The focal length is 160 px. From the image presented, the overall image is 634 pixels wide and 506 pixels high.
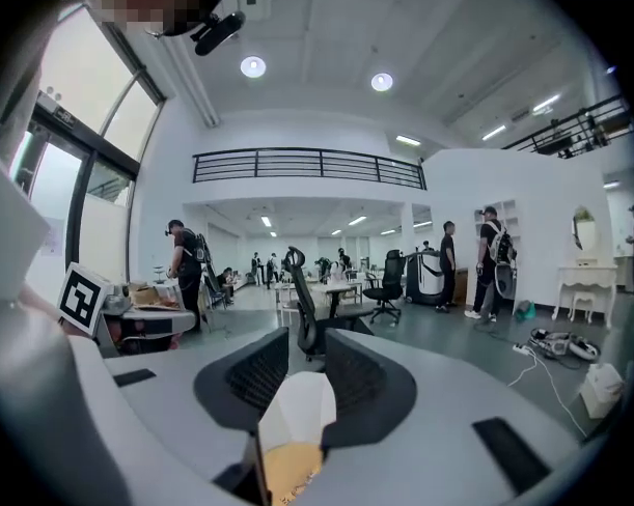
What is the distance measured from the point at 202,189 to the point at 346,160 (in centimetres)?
331.6

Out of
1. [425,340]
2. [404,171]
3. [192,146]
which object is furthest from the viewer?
[404,171]

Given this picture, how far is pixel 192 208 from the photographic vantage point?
3011mm

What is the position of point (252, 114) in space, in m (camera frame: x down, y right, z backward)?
(-3.544, -1.610, -3.038)

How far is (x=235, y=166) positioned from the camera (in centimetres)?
298.2

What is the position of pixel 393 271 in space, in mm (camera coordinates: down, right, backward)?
(305, 1286, -2487)

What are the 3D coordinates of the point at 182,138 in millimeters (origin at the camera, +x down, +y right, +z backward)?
(-2453, -2850, -2225)

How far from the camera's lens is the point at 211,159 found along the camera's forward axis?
2.87 meters

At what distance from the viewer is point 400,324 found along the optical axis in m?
2.06

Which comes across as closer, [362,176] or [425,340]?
[425,340]

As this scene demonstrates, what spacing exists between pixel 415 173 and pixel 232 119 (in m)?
5.24

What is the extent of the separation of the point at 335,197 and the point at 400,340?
2791 millimetres

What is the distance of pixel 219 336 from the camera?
1.79m

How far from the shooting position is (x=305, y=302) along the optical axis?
1.02m

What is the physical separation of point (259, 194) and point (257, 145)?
1.38m

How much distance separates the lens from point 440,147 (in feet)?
13.94

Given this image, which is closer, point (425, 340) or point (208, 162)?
point (425, 340)

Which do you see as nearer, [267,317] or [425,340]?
[425,340]

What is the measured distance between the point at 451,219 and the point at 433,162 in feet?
5.27

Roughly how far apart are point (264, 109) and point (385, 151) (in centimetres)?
337.9

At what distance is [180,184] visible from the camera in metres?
2.46

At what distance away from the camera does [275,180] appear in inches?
118.28

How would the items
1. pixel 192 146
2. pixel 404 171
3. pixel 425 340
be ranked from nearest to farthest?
pixel 425 340
pixel 192 146
pixel 404 171
